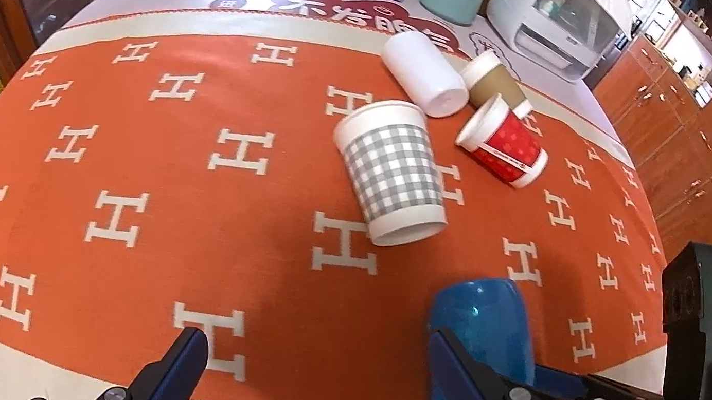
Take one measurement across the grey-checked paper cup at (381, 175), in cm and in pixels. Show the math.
Real size ≈ 6.9 cm
Endpoints: (351, 184), (434, 161)
Size in the image = √((434 − 351)² + (184 − 161)²) = 86 px
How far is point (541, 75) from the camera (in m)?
0.55
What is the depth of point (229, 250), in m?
0.24
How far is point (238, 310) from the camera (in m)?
0.23
